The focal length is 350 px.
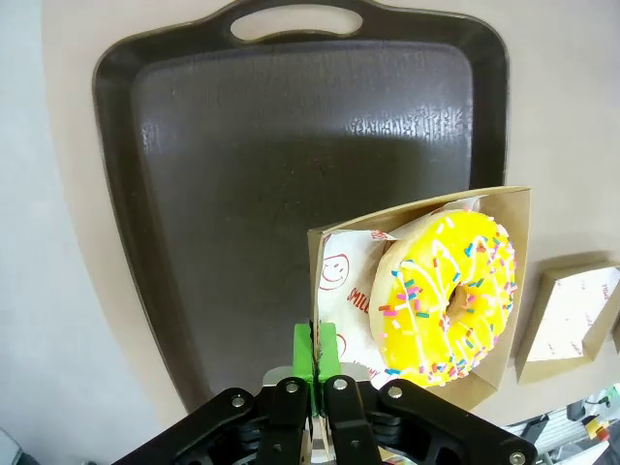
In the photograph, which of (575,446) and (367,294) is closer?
(367,294)

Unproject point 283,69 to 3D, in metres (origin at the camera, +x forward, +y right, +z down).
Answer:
(0.220, -0.017, -0.114)

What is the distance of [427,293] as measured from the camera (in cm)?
14.6

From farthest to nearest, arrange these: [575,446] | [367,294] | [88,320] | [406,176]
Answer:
[88,320] > [575,446] > [406,176] > [367,294]

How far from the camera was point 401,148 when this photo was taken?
24.2 cm

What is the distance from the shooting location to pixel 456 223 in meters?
0.147

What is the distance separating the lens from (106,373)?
1463 mm

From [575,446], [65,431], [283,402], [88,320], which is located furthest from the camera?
[65,431]

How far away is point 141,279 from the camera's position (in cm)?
26.3

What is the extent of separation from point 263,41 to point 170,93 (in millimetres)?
75

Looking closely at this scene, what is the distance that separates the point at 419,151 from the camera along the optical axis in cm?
24.3

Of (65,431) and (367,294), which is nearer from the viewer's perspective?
(367,294)

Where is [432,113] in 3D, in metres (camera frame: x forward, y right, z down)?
(0.231, 0.089, -0.089)

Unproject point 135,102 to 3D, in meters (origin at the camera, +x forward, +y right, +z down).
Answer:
(0.225, -0.129, -0.100)

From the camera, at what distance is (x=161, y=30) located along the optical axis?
0.189 m

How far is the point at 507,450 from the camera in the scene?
0.213 feet

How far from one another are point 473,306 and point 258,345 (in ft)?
0.699

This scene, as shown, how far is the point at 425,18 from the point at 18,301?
6.345 ft

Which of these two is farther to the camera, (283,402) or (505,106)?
(505,106)

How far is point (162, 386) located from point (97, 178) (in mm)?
238

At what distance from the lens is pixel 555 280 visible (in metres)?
0.272

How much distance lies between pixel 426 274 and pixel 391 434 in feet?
0.240

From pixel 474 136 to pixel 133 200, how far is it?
263 mm
